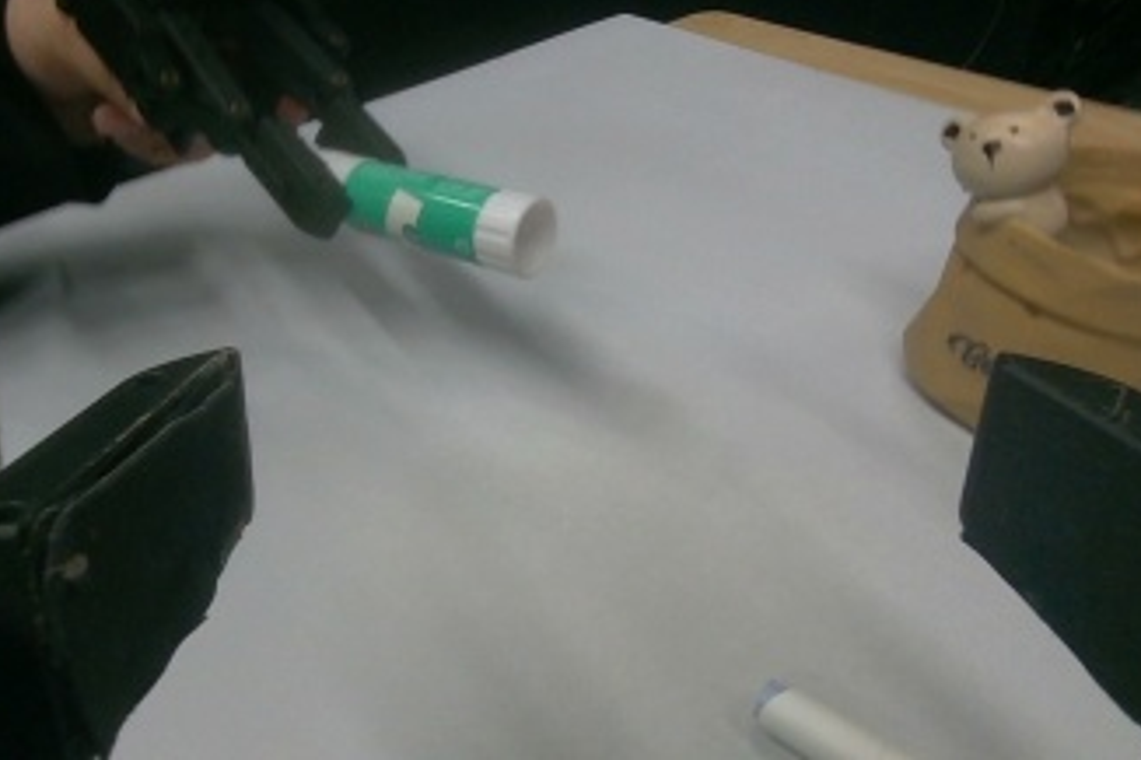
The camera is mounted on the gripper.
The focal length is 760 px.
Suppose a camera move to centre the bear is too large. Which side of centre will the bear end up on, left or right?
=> left
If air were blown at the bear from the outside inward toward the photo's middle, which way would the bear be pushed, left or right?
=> left
